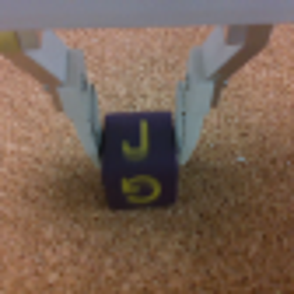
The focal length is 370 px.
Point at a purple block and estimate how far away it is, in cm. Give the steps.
Position in the image: (141, 162)
Endpoints: (140, 113), (140, 204)
Size in pixels = 204 - 113 = 91 px
True size ≈ 4.4 cm
Distance from the camera = focal length × true size / size in pixels = 370 × 4.4 / 91 = 17.9 cm
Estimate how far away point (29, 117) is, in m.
0.228
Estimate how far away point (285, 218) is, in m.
0.180
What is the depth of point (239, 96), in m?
0.237
